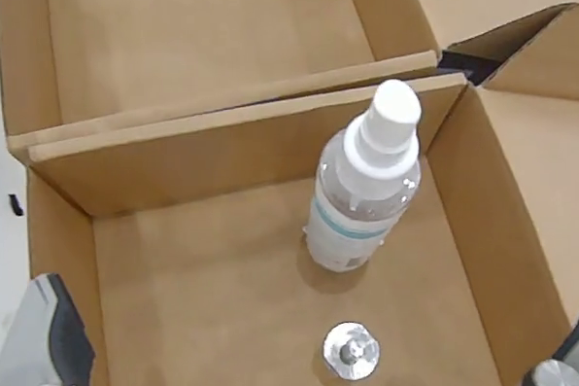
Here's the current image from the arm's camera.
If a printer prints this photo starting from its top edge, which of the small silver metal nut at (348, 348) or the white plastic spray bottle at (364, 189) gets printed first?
The white plastic spray bottle
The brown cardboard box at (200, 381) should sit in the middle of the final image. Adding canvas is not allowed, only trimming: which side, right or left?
Right
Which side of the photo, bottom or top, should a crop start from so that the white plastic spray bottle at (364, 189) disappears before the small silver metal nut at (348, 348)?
Top
